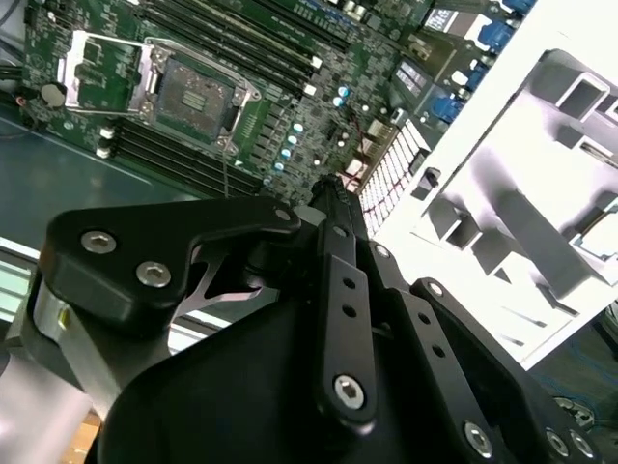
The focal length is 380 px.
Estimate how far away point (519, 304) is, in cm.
46.9
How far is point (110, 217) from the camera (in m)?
0.083
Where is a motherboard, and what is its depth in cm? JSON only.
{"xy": [219, 97], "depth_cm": 33.0}
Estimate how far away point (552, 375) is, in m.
1.778
